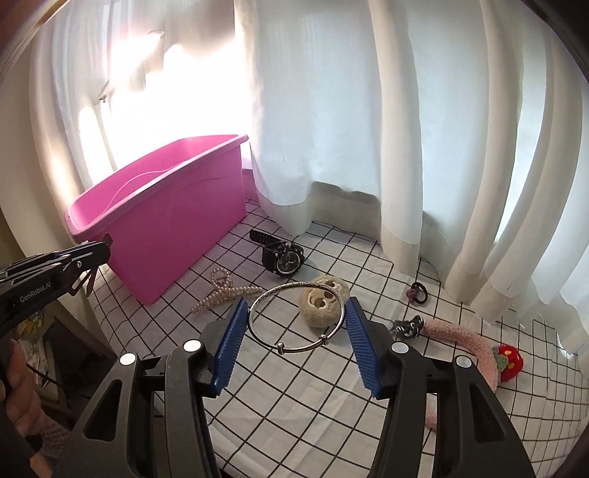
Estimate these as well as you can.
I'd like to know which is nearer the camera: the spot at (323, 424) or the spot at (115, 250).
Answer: The spot at (323, 424).
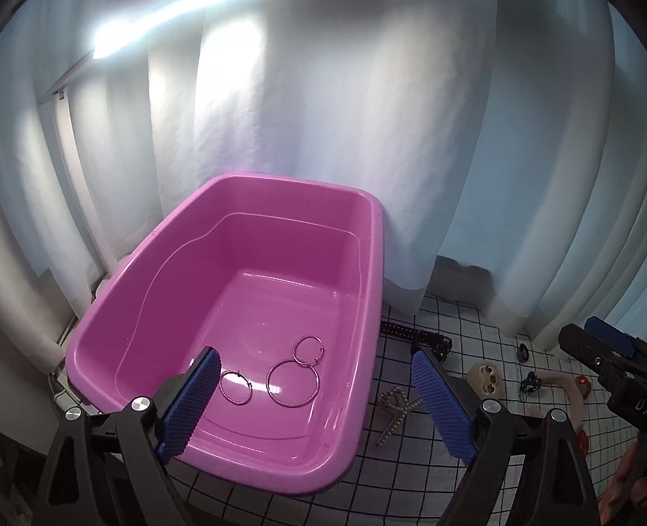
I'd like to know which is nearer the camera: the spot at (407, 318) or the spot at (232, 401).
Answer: The spot at (232, 401).
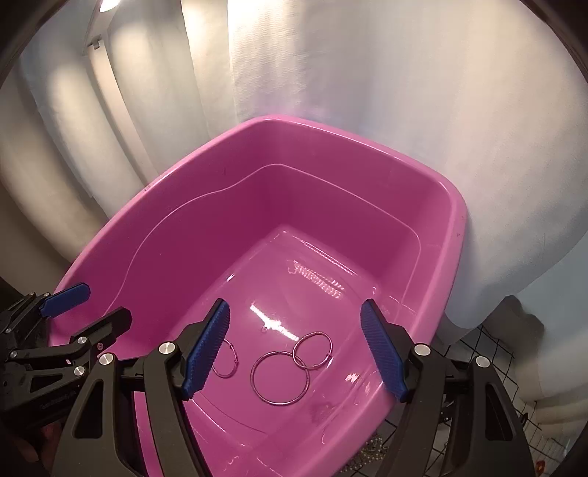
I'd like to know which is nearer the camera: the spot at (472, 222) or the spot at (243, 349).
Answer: The spot at (472, 222).
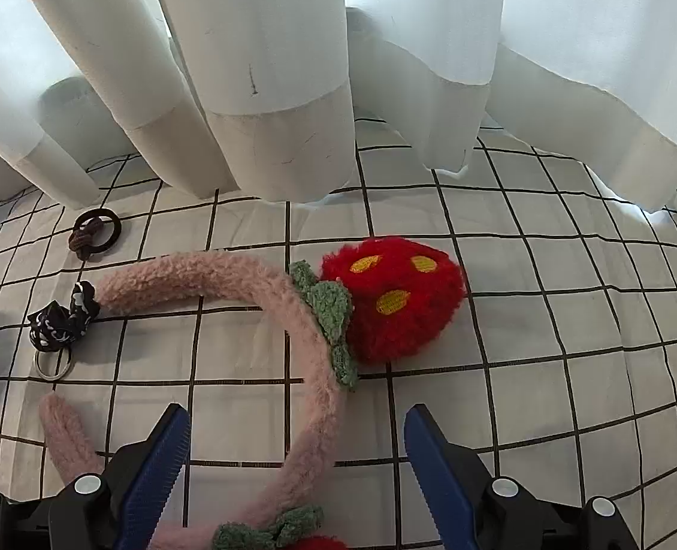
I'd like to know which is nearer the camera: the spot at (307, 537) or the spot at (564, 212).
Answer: The spot at (307, 537).
